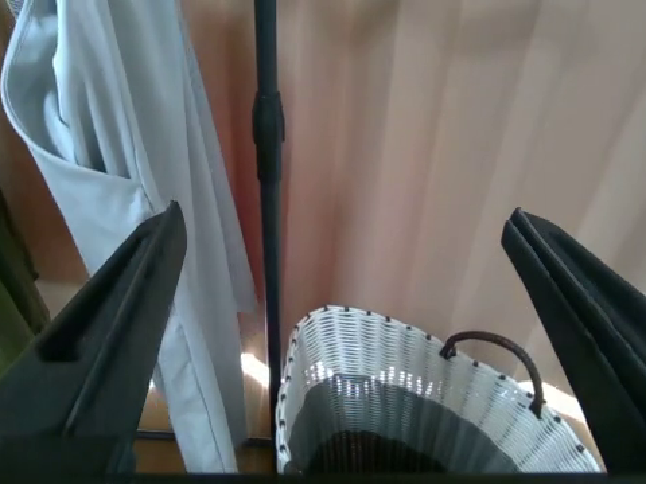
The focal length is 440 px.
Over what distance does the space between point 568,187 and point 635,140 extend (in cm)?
12.5

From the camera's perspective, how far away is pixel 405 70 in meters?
0.62

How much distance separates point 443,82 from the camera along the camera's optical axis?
63.6 cm

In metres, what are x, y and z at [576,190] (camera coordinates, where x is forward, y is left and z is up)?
(0.810, -0.464, 0.095)

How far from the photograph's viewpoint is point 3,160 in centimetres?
63.7

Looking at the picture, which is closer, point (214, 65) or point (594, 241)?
point (214, 65)

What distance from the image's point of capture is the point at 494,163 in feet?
2.46

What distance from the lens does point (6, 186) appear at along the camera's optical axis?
66.4 centimetres

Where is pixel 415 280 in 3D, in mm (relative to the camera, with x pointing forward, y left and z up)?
(920, -190, -80)

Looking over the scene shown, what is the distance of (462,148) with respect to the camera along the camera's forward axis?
718mm

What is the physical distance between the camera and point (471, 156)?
73.1 centimetres

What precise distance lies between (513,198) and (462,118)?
0.22 metres

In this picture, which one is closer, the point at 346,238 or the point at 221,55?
the point at 221,55

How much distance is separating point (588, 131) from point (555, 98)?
10.2cm

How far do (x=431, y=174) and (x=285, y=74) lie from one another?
297mm

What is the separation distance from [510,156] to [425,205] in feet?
0.53

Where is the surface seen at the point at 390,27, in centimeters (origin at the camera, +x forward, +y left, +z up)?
(57.6, -8.8, 28.1)

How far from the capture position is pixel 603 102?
68.7 cm

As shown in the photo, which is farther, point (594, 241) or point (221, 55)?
point (594, 241)

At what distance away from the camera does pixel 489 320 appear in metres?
1.02

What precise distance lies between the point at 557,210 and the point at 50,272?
945mm
